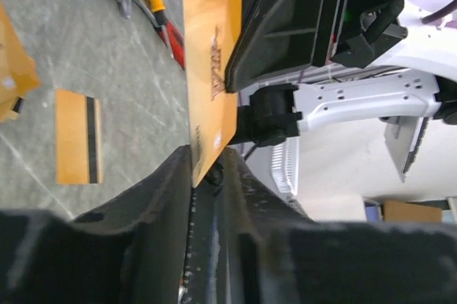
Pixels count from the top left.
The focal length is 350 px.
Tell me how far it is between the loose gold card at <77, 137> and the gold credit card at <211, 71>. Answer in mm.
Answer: Looks like 219 mm.
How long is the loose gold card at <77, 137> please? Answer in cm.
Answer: Looks like 8.6 cm.
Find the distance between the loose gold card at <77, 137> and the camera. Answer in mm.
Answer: Somewhere near 322 mm.
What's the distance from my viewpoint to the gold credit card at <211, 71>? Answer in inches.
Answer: The depth is 5.9 in.
